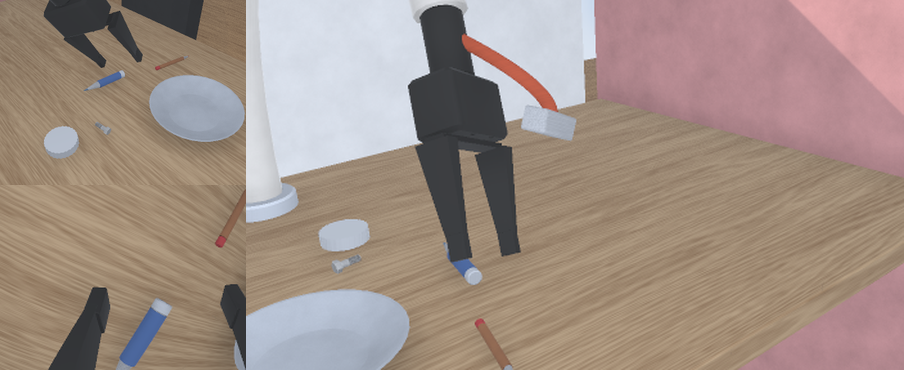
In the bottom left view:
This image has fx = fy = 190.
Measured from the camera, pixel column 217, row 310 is 7.1 inches away.
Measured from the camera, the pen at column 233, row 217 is 6.1 inches away.
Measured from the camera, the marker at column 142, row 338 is 5.7 inches away.
